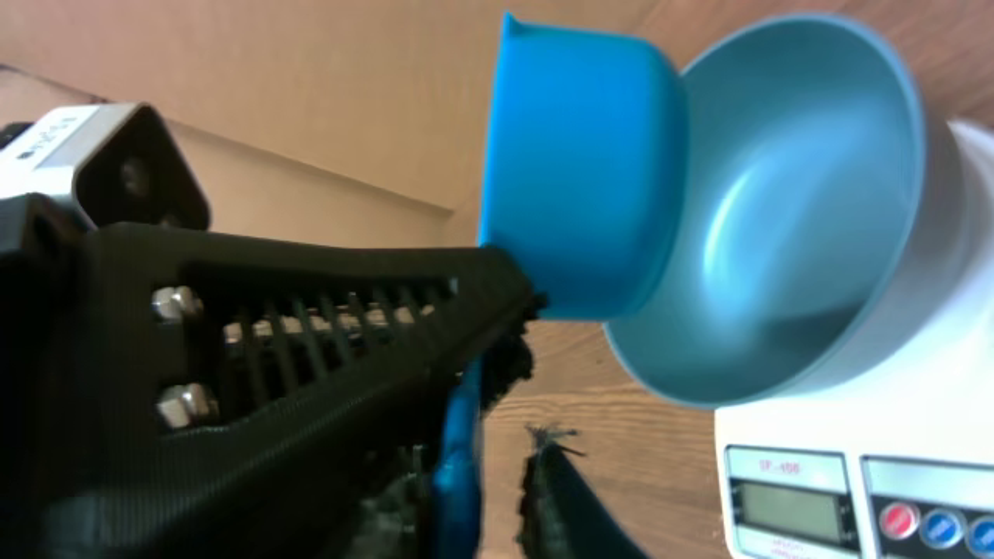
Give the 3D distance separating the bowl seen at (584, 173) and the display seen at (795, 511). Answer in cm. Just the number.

22.8

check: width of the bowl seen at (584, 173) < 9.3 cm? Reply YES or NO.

YES

